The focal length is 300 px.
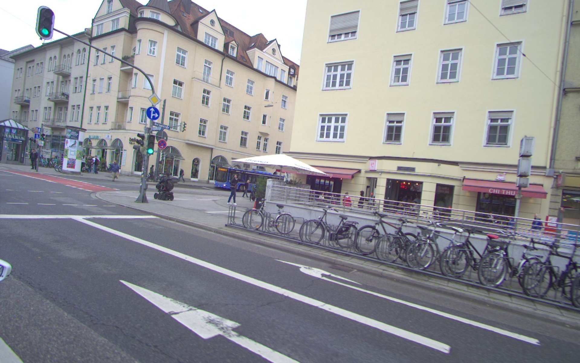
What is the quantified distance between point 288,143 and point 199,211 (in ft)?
133

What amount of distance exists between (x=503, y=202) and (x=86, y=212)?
21540 mm

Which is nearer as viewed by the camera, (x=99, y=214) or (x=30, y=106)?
(x=99, y=214)

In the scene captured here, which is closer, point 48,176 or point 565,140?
point 565,140

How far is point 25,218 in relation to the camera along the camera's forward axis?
7.23 meters

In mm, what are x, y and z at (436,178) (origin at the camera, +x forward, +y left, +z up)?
(17250, -8389, 647)

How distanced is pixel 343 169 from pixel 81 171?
79.4 feet

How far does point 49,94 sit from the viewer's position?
157ft

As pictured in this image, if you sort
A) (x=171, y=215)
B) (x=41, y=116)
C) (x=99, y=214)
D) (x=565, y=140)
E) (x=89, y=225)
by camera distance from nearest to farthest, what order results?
(x=89, y=225), (x=99, y=214), (x=171, y=215), (x=565, y=140), (x=41, y=116)

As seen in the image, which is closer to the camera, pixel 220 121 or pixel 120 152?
pixel 120 152

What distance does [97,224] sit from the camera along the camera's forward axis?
25.5 feet

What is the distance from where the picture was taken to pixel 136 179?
32399mm

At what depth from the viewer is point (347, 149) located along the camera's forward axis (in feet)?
69.1

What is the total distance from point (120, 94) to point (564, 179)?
42748 millimetres

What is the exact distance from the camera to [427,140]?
18408 millimetres

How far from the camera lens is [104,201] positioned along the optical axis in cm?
1267

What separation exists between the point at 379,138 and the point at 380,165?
2.09 meters

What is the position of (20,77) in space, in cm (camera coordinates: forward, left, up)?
(5552, 5047, 2009)

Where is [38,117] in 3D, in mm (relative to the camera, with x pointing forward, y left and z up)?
(49769, 42267, 11572)

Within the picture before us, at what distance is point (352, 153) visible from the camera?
2085 centimetres

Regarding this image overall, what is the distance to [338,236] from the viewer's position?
8392mm

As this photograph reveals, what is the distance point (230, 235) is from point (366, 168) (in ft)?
44.2

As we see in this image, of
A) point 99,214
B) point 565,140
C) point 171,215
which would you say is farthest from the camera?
point 565,140
